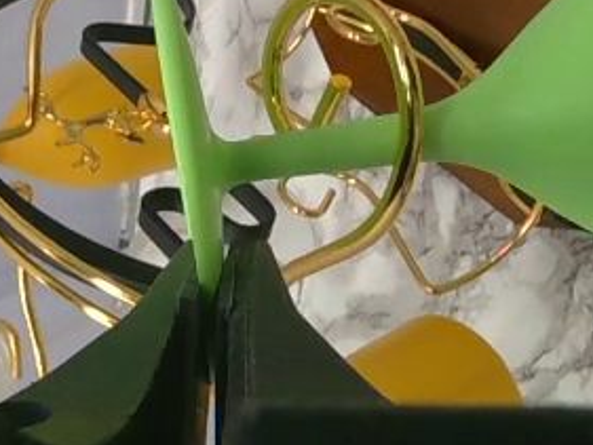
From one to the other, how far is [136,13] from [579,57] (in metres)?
0.579

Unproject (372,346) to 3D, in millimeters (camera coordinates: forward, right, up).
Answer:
(364, 32, -53)

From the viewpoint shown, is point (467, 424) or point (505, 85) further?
point (505, 85)

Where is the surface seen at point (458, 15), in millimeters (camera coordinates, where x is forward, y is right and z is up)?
(434, 86, 110)

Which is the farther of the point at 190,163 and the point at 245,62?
the point at 245,62

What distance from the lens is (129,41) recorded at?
370 millimetres

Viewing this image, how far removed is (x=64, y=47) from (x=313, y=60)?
9.15 inches

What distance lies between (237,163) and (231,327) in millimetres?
44

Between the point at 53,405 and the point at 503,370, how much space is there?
0.992 feet

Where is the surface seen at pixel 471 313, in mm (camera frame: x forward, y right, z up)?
(519, 107, -55)

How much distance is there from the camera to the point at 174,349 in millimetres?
95

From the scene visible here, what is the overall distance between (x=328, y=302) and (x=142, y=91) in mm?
312

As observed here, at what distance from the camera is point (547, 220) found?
0.444 m

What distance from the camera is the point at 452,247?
0.512 m

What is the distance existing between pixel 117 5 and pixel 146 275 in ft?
1.550

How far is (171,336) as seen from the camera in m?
0.099

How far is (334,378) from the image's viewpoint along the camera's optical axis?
0.086 metres

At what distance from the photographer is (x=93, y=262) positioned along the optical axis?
250 mm

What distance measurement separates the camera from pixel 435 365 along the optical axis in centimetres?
34.6

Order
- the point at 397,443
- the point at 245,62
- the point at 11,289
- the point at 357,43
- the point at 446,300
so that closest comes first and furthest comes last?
the point at 397,443
the point at 357,43
the point at 446,300
the point at 245,62
the point at 11,289

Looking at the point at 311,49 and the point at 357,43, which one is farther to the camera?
the point at 311,49

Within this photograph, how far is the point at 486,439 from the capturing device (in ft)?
0.111

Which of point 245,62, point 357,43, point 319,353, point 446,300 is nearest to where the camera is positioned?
point 319,353
